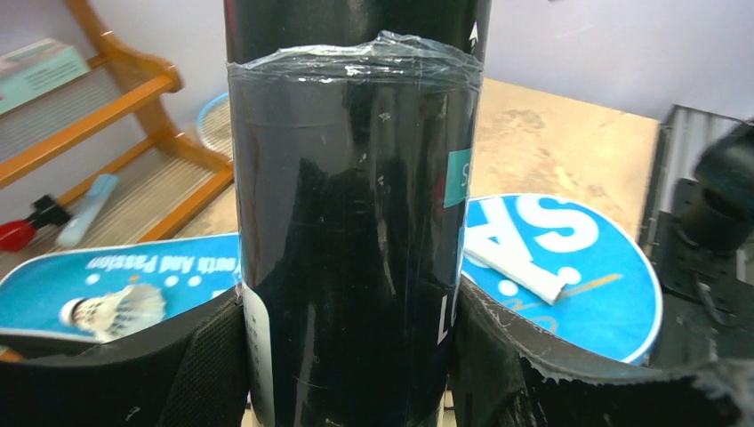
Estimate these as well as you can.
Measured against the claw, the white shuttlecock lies left.
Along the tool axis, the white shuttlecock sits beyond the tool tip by 83 mm.
